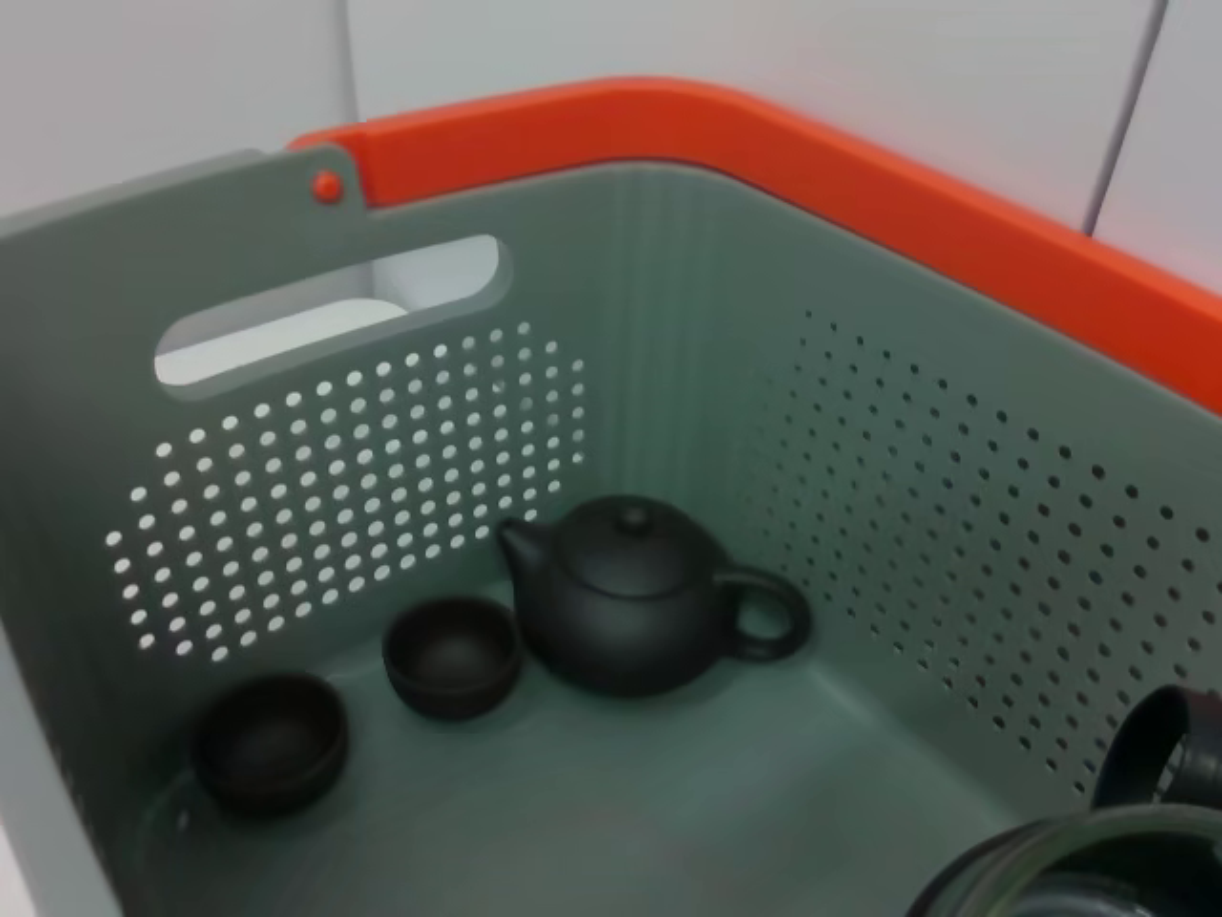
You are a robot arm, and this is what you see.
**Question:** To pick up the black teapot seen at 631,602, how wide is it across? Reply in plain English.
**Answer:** Around 86 mm across.

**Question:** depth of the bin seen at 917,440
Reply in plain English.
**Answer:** That's 356 mm.

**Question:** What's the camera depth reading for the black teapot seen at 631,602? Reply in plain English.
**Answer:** 400 mm from the camera.

